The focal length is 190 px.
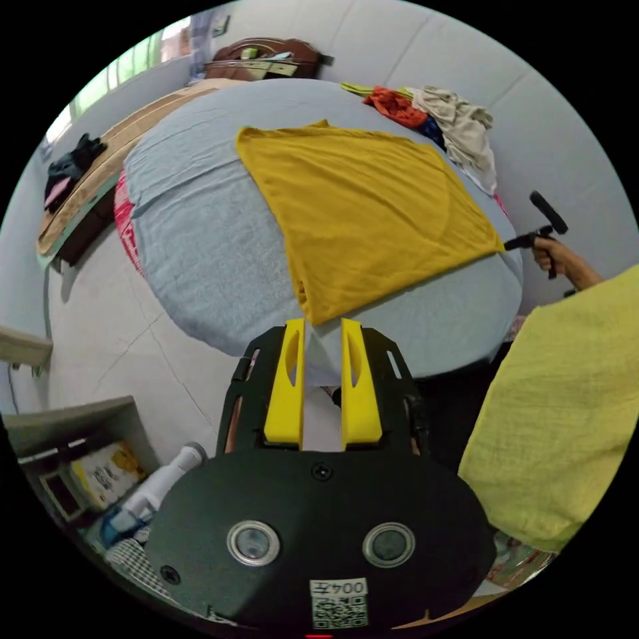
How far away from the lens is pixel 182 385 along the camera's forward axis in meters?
0.928

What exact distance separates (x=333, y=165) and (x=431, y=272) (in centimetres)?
27.6

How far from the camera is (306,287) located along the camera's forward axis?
0.223m

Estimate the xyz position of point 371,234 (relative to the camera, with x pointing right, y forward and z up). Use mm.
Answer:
(75, 267, 144)

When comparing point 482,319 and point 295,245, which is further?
point 482,319

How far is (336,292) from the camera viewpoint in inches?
9.36

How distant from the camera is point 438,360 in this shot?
0.272 meters

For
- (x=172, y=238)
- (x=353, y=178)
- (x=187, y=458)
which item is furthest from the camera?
(x=187, y=458)

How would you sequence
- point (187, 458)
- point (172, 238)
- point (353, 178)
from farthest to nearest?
point (187, 458), point (353, 178), point (172, 238)

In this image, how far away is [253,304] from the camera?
0.222 meters

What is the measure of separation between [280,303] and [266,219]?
13.6cm

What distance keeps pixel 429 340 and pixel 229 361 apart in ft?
3.369

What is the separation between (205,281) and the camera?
0.212 m

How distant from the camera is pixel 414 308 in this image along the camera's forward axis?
0.275m

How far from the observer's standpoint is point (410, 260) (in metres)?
0.275

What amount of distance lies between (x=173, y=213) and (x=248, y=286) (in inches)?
7.94

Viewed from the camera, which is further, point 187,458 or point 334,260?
point 187,458

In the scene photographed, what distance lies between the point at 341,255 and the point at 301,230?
0.065 m

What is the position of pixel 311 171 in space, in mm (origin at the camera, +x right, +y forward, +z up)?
(-22, 268, 278)

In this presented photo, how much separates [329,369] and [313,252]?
153 mm

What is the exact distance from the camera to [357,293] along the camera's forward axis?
244 mm

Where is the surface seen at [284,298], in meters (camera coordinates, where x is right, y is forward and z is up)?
(-0.049, 0.233, 0.036)

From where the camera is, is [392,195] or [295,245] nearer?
[295,245]
